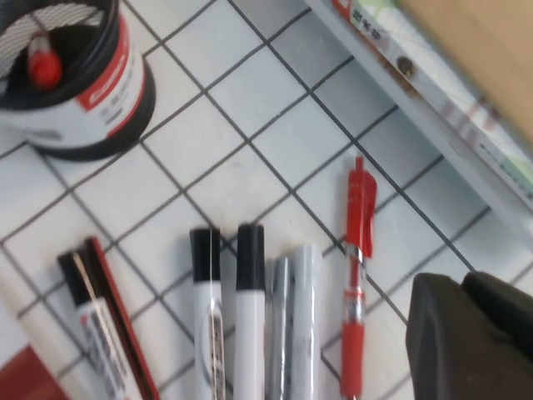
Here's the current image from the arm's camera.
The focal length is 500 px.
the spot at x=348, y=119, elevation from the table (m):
0.000
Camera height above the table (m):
0.278
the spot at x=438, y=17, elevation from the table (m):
0.057
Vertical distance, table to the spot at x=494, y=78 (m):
0.056
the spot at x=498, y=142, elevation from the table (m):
0.049
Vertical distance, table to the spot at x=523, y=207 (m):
0.033
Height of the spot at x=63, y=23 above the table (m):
0.026
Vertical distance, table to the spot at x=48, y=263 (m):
0.000
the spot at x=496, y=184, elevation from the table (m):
0.030
